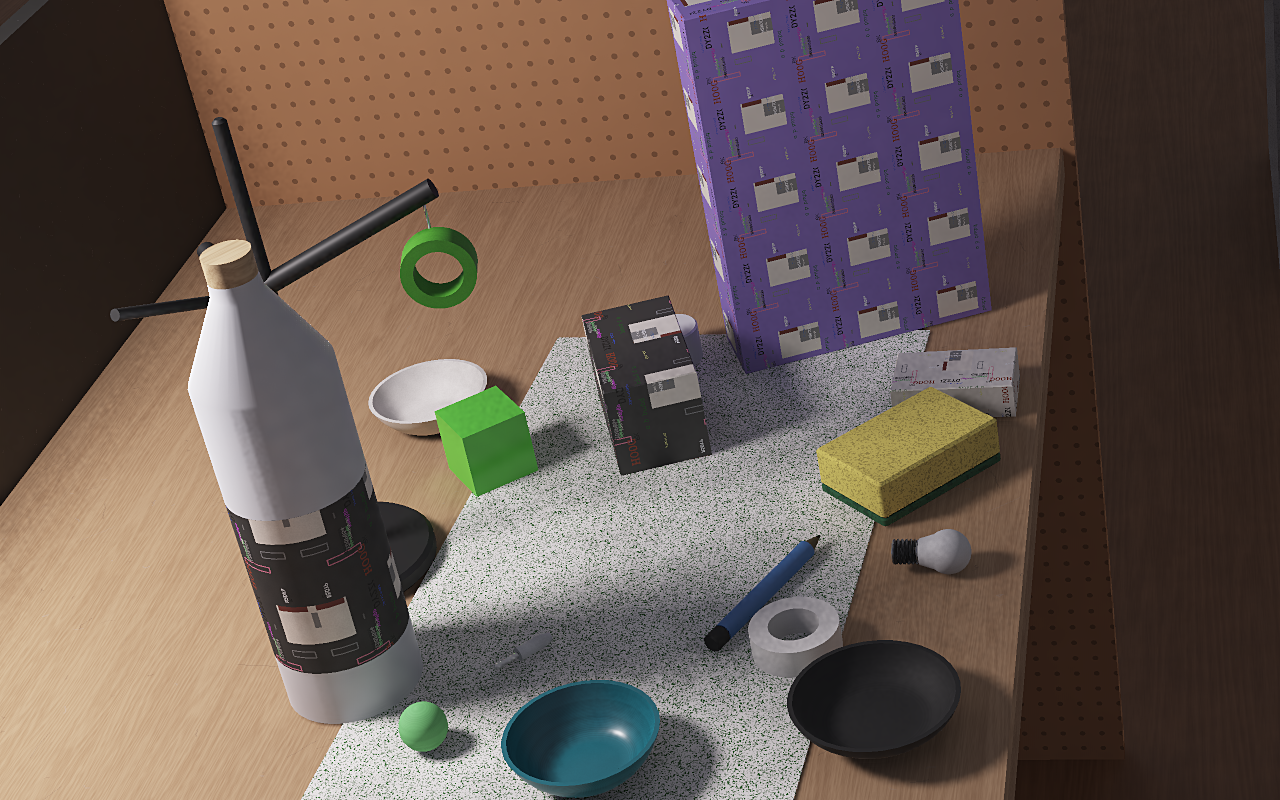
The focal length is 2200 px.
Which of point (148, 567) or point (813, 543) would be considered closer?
point (813, 543)

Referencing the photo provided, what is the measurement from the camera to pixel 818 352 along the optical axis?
165.5 cm

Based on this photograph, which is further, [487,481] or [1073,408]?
[1073,408]

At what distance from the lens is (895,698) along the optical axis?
1294 millimetres

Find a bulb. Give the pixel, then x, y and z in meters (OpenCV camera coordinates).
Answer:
(934,551), at (0.185, 0.095, 1.384)

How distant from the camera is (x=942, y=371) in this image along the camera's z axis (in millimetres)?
1556

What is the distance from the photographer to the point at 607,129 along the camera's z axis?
1.97 meters

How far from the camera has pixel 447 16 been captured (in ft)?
6.35

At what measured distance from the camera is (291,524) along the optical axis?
1297 mm

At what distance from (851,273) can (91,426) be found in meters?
0.62

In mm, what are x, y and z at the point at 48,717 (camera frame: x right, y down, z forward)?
(-386, 207, 1437)

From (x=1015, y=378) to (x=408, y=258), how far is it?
446 millimetres

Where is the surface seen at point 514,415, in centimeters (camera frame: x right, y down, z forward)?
(-8.9, 1.1, 156.1)

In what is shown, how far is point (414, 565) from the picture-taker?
4.879 ft

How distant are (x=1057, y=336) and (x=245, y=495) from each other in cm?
93.1

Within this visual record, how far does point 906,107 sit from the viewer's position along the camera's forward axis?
157.3 cm

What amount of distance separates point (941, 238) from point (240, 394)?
1.959 feet

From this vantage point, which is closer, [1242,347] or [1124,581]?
[1124,581]
